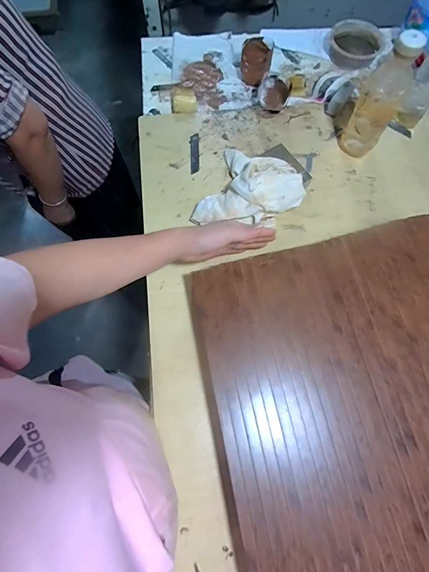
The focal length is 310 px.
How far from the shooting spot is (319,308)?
0.466 metres

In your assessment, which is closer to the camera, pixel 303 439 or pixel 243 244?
pixel 303 439

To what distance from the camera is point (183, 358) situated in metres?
0.502

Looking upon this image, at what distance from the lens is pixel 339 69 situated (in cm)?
73.3

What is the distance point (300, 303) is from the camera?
47.1 centimetres

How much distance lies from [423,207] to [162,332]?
552 millimetres

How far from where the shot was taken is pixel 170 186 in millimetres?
608

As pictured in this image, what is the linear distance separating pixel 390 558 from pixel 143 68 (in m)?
0.986

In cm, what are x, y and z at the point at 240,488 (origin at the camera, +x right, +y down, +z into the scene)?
(3.3, 25.9, 39.3)

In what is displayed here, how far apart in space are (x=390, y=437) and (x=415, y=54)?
0.546 m

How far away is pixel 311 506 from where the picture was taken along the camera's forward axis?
1.266 ft

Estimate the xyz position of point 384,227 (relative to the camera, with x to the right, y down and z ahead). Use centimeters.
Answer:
(28.9, -9.9, 52.3)

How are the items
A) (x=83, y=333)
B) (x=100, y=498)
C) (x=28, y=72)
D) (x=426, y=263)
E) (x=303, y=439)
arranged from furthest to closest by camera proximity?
(x=83, y=333) > (x=28, y=72) > (x=426, y=263) > (x=303, y=439) > (x=100, y=498)

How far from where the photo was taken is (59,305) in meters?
0.357

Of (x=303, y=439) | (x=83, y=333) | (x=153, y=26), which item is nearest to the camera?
(x=303, y=439)

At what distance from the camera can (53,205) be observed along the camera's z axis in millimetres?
814

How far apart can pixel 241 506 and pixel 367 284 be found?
359mm

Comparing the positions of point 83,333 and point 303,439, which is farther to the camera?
point 83,333

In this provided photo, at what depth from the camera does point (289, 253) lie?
50.0cm

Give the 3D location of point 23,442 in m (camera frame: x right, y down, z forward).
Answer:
(-0.125, 0.103, 0.203)

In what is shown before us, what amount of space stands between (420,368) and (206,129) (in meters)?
0.589

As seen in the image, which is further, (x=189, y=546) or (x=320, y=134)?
(x=320, y=134)

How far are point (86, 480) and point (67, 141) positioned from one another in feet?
2.467
